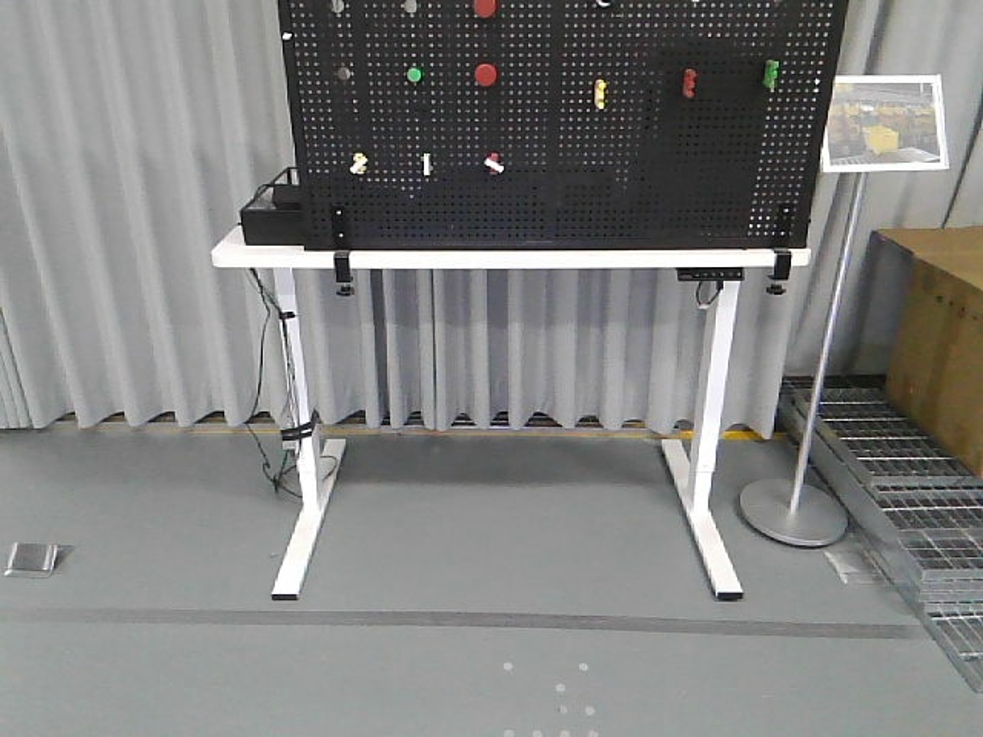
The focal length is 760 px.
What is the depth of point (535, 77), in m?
1.348
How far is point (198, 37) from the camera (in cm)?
206.3
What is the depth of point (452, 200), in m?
1.441
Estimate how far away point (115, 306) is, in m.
2.343
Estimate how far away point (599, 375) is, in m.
2.401
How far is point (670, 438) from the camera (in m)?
2.402
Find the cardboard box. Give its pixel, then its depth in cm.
(926, 281), 200.7 cm
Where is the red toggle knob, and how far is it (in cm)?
(690, 76), 134.8 cm
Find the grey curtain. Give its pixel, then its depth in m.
(134, 134), 2.098 m
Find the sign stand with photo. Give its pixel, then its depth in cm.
(876, 122), 164.4 cm
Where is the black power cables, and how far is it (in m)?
(294, 419), 1.909 m
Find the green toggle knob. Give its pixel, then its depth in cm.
(771, 66), 133.9 cm
